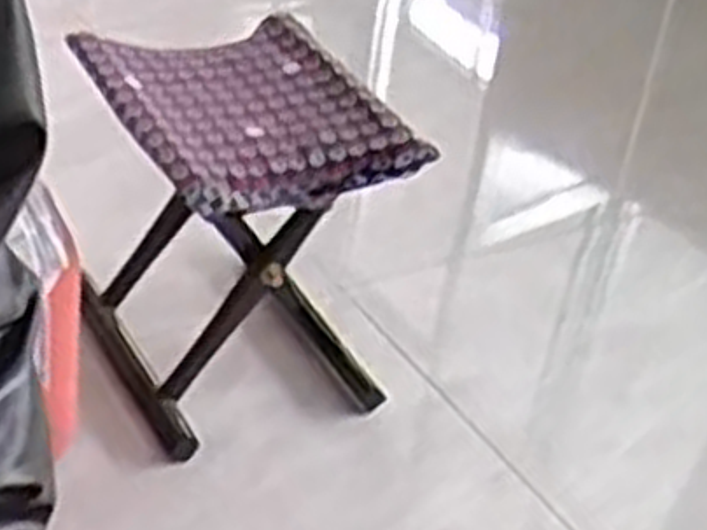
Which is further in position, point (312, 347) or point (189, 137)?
point (312, 347)

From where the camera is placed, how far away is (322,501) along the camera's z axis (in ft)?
4.818

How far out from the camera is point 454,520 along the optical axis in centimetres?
146.0

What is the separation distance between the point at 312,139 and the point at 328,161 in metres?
0.030

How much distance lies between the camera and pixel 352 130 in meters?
1.426

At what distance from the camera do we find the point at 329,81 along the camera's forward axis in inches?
59.09

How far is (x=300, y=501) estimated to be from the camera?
146.5cm

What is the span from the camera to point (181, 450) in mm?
1473

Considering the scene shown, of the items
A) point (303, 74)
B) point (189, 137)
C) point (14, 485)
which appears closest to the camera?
point (14, 485)

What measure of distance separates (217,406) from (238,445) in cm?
6.4

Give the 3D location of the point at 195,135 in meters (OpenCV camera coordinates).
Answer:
(-0.161, -0.131, 1.376)

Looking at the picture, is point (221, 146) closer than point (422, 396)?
Yes

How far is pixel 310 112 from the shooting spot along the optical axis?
1459 millimetres

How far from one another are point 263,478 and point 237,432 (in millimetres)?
77

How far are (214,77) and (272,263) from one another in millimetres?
217

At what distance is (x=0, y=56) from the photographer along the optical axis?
0.325 meters

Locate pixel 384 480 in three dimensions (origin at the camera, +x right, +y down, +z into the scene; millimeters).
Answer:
(34, 238, 1509)

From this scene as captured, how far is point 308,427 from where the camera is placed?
157.1 cm

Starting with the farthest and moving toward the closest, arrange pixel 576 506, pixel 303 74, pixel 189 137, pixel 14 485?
pixel 576 506 → pixel 303 74 → pixel 189 137 → pixel 14 485

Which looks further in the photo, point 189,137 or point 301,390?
point 301,390

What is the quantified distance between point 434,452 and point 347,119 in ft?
1.257

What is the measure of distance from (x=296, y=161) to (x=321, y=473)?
0.357 m

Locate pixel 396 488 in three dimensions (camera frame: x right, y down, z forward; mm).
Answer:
(47, 247, 1499)
